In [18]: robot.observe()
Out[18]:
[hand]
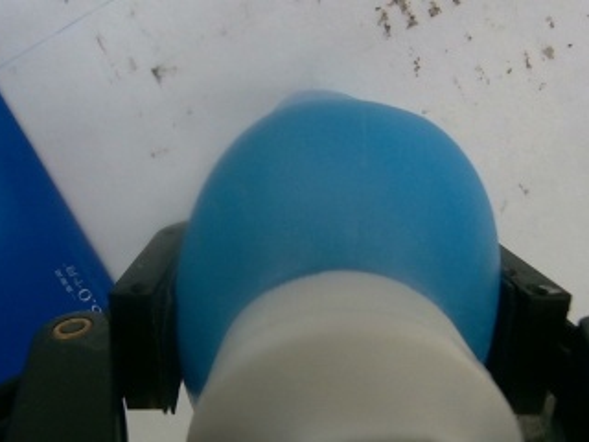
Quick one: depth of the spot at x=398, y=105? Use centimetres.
20.7 centimetres
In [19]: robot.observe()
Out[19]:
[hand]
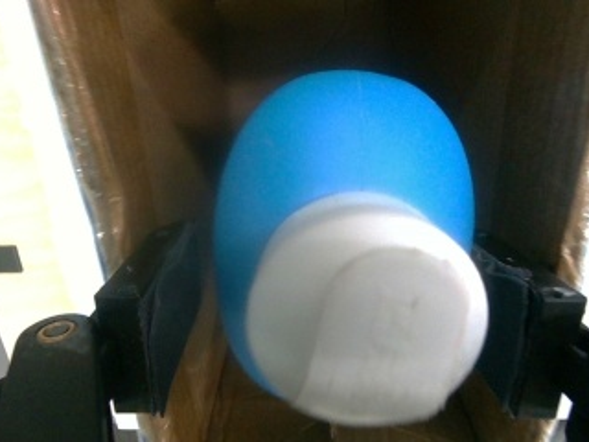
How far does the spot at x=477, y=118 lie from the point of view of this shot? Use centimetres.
11.5 centimetres
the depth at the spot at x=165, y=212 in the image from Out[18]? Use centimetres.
22.5 centimetres
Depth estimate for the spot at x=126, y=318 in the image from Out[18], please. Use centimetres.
7.2 centimetres
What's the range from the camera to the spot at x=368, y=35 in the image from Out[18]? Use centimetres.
19.8 centimetres
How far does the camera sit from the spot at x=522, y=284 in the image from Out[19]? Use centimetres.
7.1 centimetres
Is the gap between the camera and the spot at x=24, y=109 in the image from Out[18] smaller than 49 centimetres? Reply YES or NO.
YES
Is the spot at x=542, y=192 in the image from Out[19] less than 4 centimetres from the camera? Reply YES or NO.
NO
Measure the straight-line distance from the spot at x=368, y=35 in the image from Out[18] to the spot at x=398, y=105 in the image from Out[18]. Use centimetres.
3.7 centimetres
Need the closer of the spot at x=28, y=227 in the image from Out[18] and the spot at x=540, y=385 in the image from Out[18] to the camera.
The spot at x=540, y=385 in the image from Out[18]
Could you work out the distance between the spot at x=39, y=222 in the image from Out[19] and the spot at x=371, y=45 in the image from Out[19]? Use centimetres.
23.8 centimetres
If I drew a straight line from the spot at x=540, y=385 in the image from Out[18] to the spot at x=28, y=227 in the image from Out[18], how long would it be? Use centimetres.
21.4 centimetres
